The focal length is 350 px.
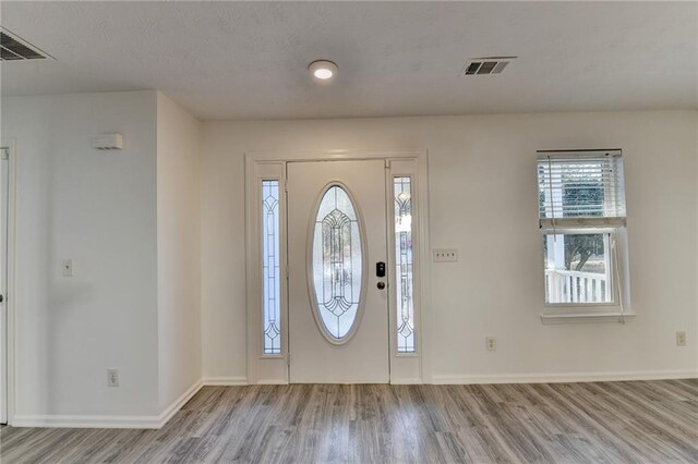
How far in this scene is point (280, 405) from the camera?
2707 millimetres

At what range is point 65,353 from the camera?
2482mm

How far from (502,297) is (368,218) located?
139 centimetres

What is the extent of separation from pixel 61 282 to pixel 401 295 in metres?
2.64

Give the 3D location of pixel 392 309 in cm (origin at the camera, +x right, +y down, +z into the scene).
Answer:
(39, 70, 309)

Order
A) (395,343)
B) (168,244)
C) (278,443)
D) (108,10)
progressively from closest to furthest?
(108,10) → (278,443) → (168,244) → (395,343)

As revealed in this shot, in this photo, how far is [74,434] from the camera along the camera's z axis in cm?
237

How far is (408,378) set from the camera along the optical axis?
306 centimetres

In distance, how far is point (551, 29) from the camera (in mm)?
1859

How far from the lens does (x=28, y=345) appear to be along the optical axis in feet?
8.19

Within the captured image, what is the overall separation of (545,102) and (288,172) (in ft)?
7.47

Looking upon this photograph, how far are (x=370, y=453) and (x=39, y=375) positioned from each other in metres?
2.42

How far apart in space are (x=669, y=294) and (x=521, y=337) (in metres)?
1.36

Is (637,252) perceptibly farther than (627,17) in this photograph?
Yes

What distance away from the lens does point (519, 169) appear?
3.11 m

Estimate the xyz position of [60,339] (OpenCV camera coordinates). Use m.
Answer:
(-2.08, 0.77, 2.49)

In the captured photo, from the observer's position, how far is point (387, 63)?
2.18 metres

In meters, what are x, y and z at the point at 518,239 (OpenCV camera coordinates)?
(1.52, 0.06, 3.09)

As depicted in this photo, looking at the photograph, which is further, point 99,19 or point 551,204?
point 551,204

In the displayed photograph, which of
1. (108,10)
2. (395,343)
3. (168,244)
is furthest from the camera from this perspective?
(395,343)

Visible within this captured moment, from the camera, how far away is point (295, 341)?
3102 millimetres

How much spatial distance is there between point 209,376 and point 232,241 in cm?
124

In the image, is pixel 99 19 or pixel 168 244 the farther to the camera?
pixel 168 244
